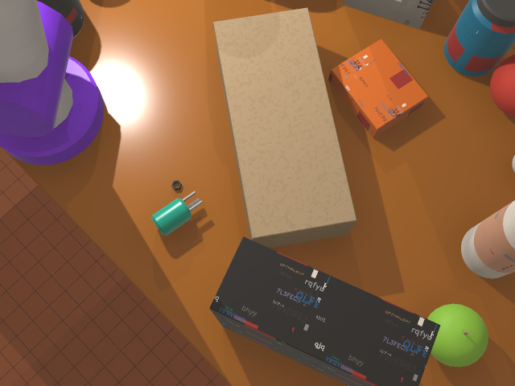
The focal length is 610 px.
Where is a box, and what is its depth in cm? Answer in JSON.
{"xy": [322, 320], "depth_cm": 43.5}
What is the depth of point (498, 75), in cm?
66.5
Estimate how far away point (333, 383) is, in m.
0.617
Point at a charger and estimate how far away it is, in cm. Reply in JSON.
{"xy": [175, 215], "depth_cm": 63.1}
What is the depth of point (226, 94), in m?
0.634
